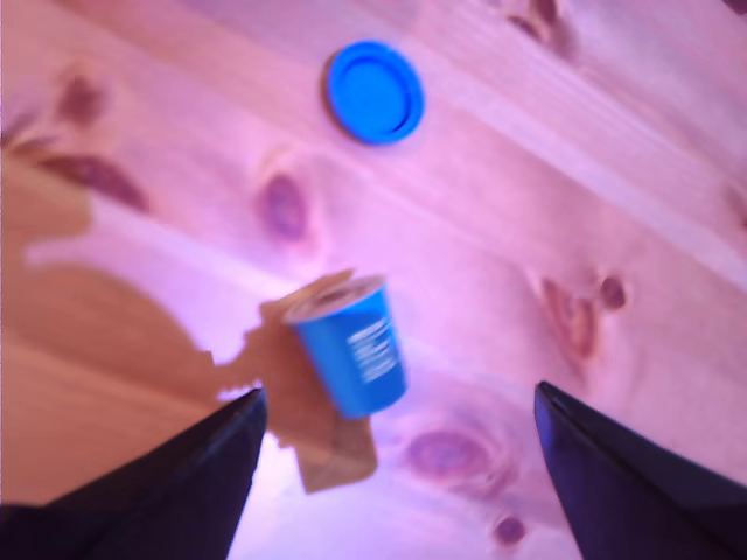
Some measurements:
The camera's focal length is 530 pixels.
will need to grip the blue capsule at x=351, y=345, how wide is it 2.6 centimeters
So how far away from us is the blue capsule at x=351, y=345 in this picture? 15.5 centimeters
